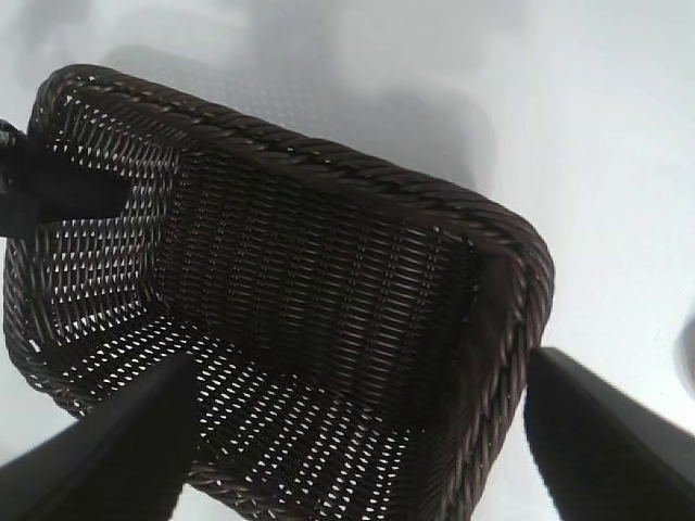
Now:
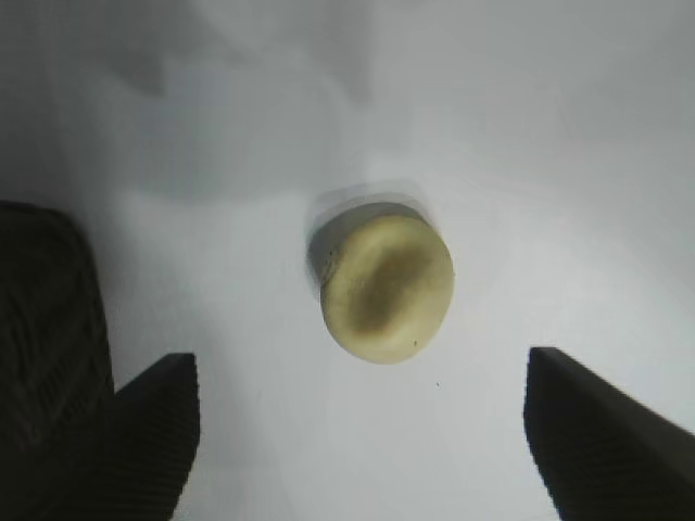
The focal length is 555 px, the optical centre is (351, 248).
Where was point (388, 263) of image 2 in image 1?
out of view
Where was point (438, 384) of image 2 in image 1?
out of view
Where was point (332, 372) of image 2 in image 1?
out of view
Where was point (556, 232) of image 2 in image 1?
out of view
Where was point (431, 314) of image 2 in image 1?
out of view
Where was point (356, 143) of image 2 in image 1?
out of view
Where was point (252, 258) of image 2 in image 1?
[633, 324]
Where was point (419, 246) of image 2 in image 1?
out of view
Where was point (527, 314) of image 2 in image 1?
out of view
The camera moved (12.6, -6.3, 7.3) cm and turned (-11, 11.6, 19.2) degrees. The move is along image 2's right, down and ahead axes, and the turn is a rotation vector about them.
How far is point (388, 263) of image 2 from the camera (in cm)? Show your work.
Match in image 1: out of view, so can't triangulate
Depth ≈ 21.8 cm
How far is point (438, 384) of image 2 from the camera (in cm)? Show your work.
Match in image 1: out of view, so can't triangulate
Depth ≈ 25.7 cm
